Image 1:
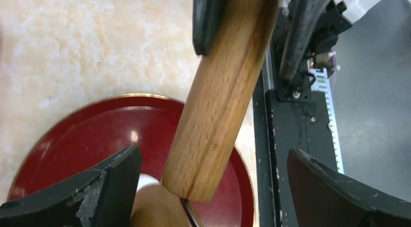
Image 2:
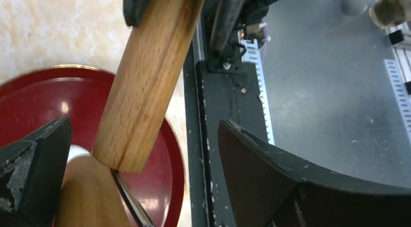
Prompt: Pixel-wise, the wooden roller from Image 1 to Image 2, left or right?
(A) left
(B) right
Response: (A)

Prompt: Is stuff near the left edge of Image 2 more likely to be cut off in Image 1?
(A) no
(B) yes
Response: (A)

